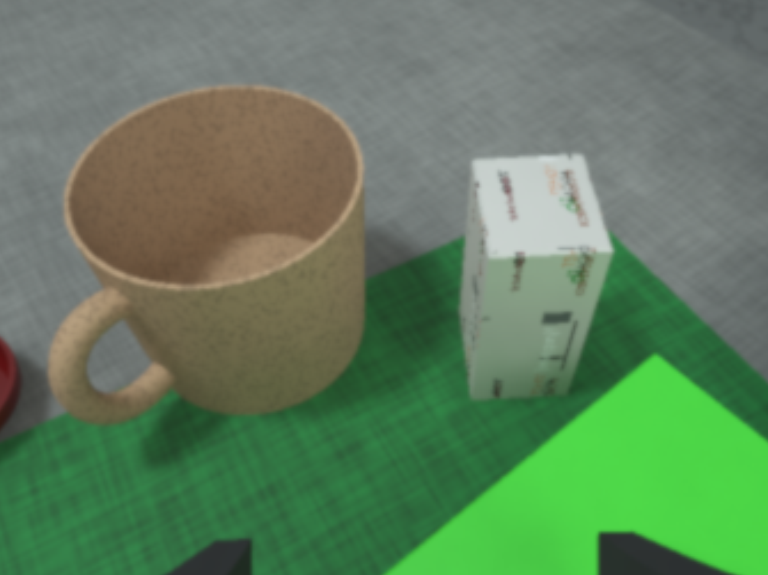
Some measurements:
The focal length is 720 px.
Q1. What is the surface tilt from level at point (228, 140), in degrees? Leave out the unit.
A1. 87

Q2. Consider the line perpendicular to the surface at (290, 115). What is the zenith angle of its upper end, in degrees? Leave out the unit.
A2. 88

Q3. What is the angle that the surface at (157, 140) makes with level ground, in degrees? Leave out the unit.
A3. 88

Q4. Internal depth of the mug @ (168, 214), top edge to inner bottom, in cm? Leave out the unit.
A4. 6.5

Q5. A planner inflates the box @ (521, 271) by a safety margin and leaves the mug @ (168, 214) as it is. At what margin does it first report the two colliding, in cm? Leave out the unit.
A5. 3.2

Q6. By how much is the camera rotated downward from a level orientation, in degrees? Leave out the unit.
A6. 50

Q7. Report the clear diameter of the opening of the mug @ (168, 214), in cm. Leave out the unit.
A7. 8.5

